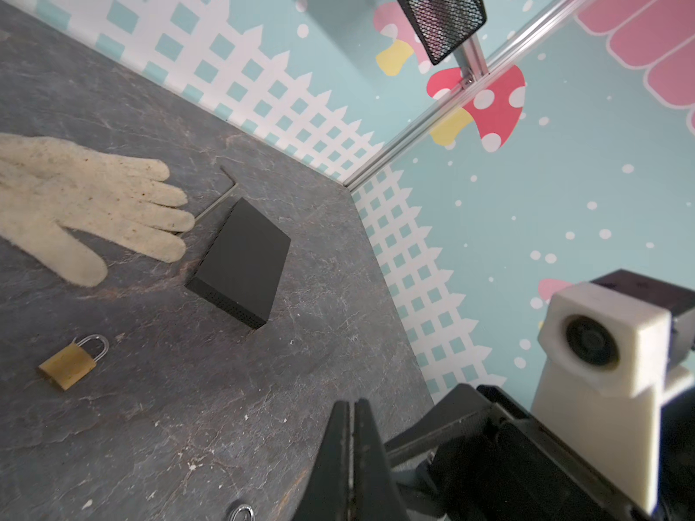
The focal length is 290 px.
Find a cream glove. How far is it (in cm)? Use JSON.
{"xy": [34, 187], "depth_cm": 25.6}
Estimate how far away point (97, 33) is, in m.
0.410
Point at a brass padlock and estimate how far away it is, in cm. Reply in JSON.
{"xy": [72, 362], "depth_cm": 22.2}
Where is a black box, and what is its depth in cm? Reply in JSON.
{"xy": [234, 279], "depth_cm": 35.9}
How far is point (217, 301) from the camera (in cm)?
34.4
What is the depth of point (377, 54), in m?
0.594
